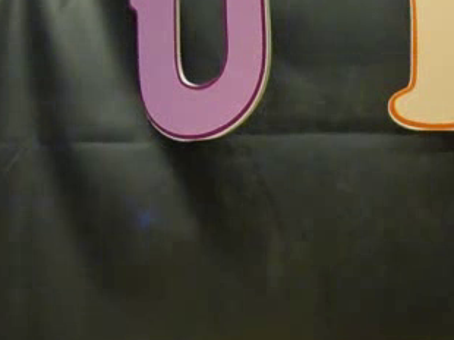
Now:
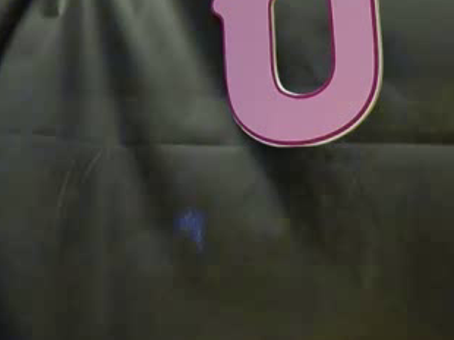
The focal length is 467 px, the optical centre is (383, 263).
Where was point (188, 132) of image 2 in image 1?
[102, 130]
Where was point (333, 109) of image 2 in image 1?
[228, 98]
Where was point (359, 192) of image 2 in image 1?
[261, 187]
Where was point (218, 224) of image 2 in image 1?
[127, 224]
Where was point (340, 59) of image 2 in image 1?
[233, 44]
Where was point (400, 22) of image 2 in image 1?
[306, 4]
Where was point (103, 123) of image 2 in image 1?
[23, 123]
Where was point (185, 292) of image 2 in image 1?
[96, 293]
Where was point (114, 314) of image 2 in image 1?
[31, 315]
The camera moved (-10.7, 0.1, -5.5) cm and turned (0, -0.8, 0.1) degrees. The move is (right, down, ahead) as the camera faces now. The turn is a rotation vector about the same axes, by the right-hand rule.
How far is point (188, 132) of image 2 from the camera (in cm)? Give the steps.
In image 1: (102, 130)
Lens distortion: too large to triangulate
Depth by eye ≈ 60.2 cm
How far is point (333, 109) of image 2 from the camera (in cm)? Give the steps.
In image 1: (228, 98)
Lens distortion: too large to triangulate
Depth by eye ≈ 53.5 cm
